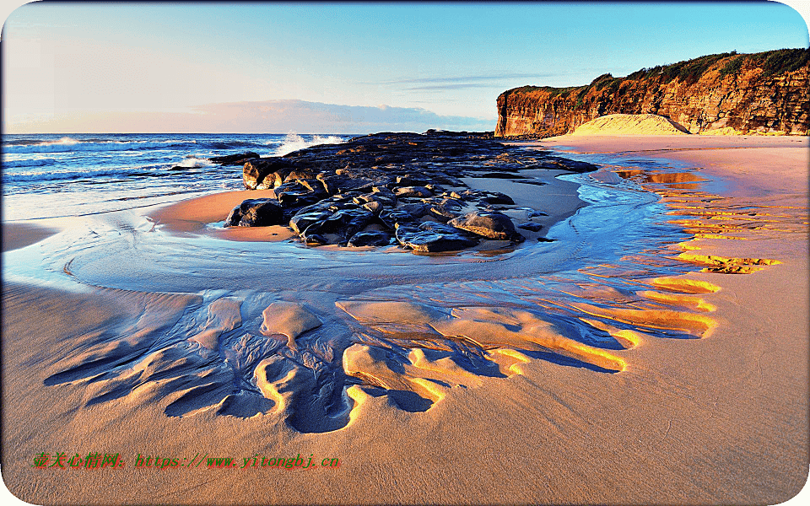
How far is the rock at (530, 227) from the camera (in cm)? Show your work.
Edge pixels: (518, 224), (541, 229)
Actual size ≈ 35.0 cm
Apparent size = √((541 - 518)² + (229 - 224)²) = 24 px
Focal length ≈ 380 px
Distance from the camera = focal length · actual size / apparent size = 380 · 35.0 / 24 = 554.2 cm
